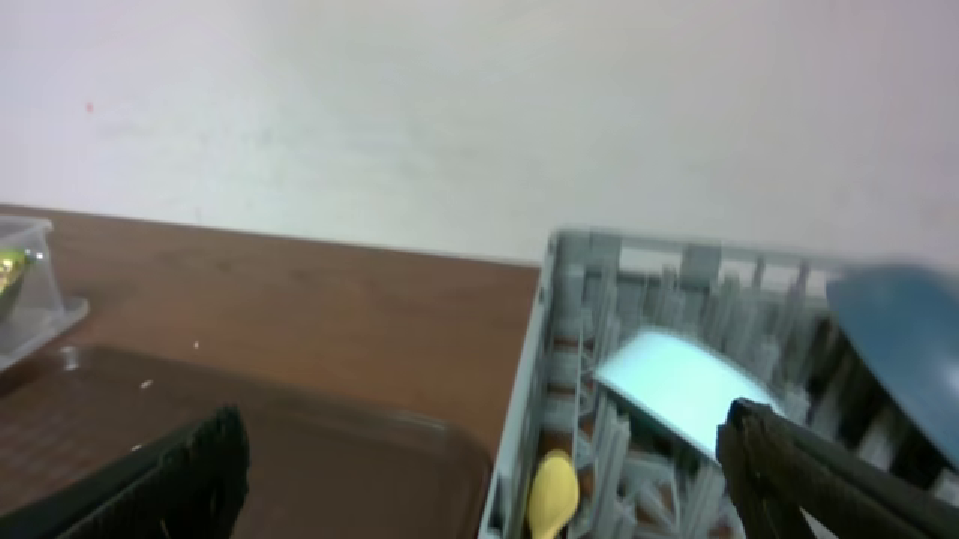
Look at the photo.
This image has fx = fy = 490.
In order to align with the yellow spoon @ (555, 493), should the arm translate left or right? right
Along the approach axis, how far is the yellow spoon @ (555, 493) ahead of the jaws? 14.1cm
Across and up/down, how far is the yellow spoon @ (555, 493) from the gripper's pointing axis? right: 4.8cm, then down: 17.8cm
